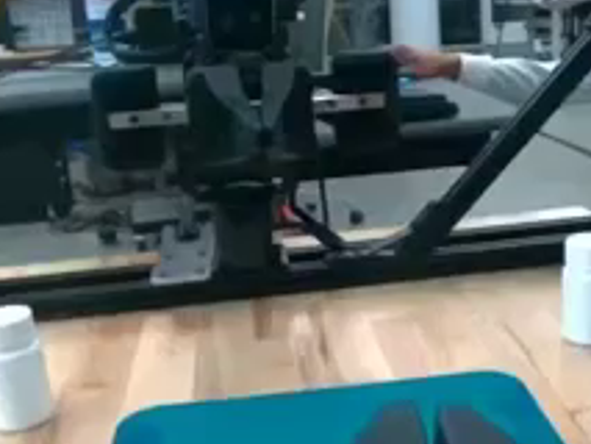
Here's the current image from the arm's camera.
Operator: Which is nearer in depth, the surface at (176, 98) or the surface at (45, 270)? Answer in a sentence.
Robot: Out of the surface at (176, 98) and the surface at (45, 270), closest to the camera is the surface at (176, 98).
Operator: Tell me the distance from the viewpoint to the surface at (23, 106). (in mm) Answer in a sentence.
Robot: Measured from the camera, the surface at (23, 106) is 1095 millimetres away.
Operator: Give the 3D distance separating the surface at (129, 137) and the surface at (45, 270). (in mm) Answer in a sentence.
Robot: The vector from the surface at (129, 137) to the surface at (45, 270) has a length of 265 millimetres.
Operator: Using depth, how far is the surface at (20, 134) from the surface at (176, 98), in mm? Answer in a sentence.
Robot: The straight-line distance between the surface at (20, 134) and the surface at (176, 98) is 596 millimetres.
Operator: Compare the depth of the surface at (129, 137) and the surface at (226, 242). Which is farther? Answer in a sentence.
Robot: Ranking the surface at (129, 137) and the surface at (226, 242) by depth, the farther comes out as the surface at (226, 242).
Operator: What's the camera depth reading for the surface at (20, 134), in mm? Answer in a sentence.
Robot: From the lens, the surface at (20, 134) is about 1108 millimetres away.
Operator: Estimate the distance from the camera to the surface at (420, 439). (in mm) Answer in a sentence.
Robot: From the viewpoint of this photo, the surface at (420, 439) is 91 millimetres away.
